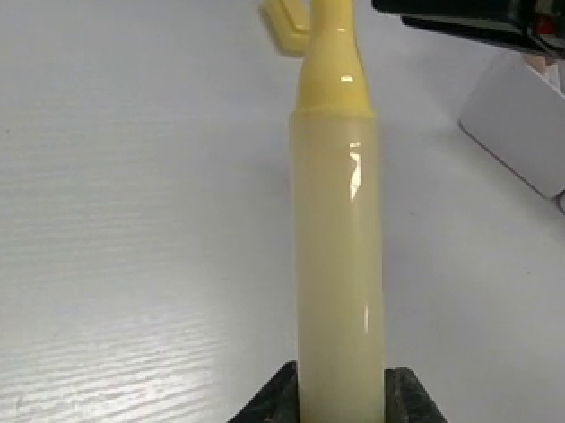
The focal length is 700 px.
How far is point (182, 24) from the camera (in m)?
0.405
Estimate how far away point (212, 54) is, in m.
0.406
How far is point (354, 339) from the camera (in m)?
0.113
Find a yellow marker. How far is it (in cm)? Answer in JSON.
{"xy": [332, 120], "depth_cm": 10.8}
